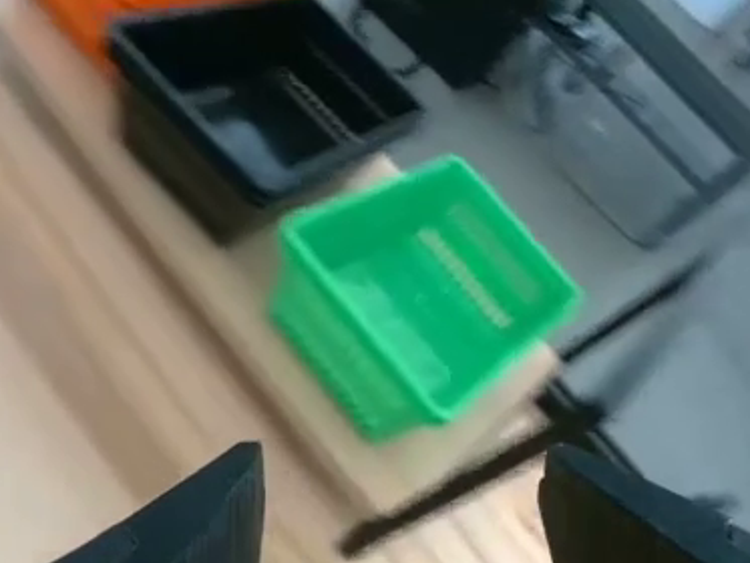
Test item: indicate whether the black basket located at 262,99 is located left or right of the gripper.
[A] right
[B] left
B

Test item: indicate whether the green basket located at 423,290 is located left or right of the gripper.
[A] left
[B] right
B

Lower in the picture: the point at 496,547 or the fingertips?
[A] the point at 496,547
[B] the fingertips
A

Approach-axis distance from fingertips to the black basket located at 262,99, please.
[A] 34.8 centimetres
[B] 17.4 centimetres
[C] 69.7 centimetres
A

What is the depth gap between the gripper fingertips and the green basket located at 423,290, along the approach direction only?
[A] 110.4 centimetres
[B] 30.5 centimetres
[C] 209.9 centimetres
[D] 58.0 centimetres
B

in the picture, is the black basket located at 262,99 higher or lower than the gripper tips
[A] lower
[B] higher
B

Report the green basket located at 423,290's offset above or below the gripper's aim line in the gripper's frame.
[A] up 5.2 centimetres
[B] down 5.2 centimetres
B

